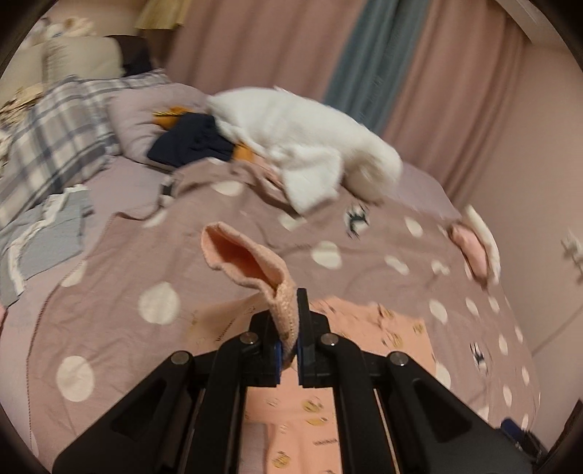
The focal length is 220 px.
proximity winner the spot at (232, 161) vs the spot at (152, 70):
The spot at (232, 161)
the spot at (438, 311) → the spot at (406, 61) length:
126 cm
how much farther the spot at (449, 183) is than the spot at (316, 296):
90 cm
closest between the spot at (153, 282) and the spot at (438, 311):
The spot at (153, 282)
the spot at (406, 61) distance from lens:
83 cm
